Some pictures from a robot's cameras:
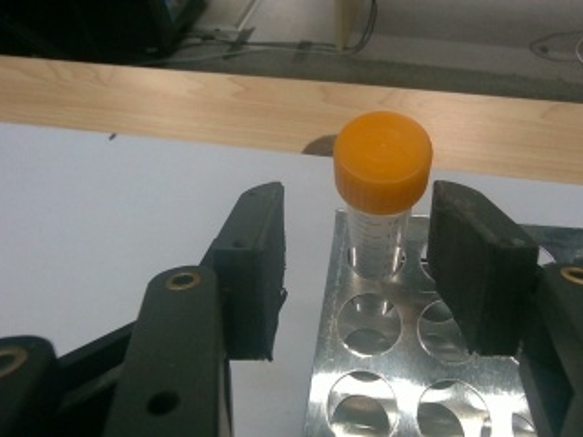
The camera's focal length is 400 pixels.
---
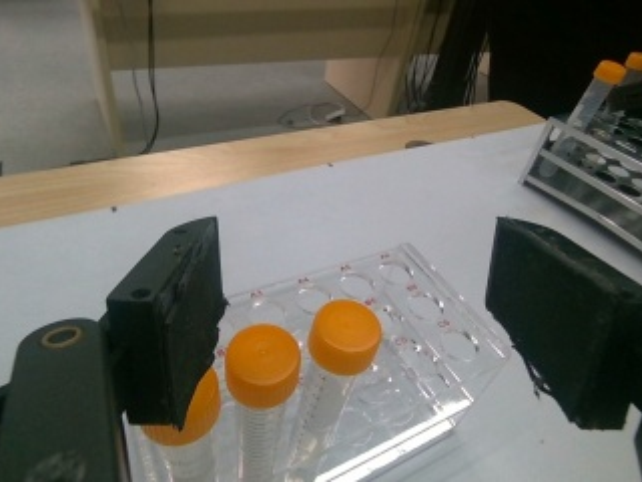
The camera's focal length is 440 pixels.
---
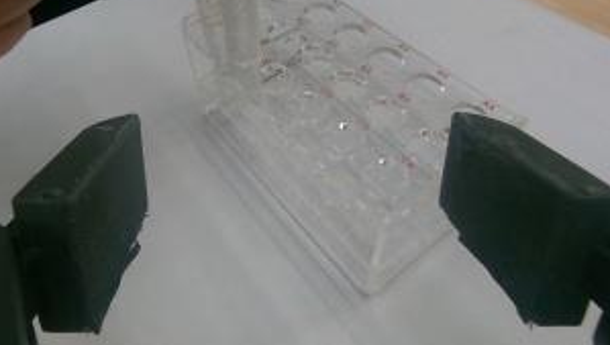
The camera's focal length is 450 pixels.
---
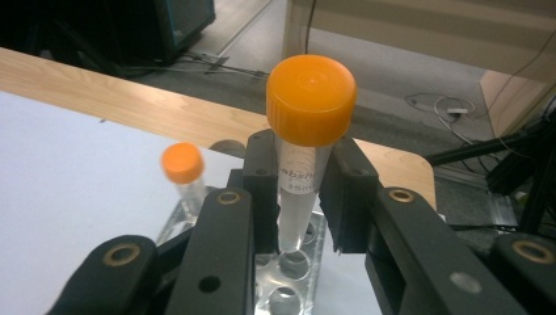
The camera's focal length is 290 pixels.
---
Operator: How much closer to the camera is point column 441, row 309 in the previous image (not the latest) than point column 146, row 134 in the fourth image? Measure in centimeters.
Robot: 11.8 cm.
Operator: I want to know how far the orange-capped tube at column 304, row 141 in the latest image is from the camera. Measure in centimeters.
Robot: Approx. 6.2 cm.
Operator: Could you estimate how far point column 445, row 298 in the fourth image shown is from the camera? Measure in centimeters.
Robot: Approx. 4.3 cm.
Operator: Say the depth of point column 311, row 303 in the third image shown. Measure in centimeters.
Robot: Approx. 21.8 cm.
